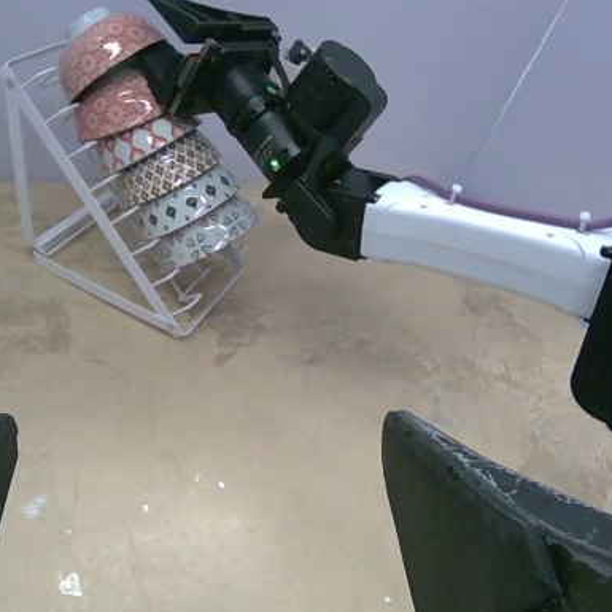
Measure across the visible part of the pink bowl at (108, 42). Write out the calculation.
Actual size ≈ 9.7 cm
Edge pixels: (61, 78), (146, 19)
Size in pixels = √((146 - 61)² + (78 - 19)²) = 103 px
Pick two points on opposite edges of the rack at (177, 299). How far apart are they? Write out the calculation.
Actual size ≈ 28.8 cm
Edge pixels: (6, 102), (198, 323)
Size in pixels = √((198 - 6)² + (323 - 102)²) = 293 px
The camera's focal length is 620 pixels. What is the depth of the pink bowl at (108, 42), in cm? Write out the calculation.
Depth = focal length × actual size / size in pixels = 620 × 9.7 / 103 = 58.4 cm
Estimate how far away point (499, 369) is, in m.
0.763
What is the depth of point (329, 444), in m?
0.606
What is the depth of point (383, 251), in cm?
49.8
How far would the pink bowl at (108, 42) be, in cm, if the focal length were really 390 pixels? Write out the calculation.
Depth = focal length × actual size / size in pixels = 390 × 9.7 / 103 = 36.7 cm
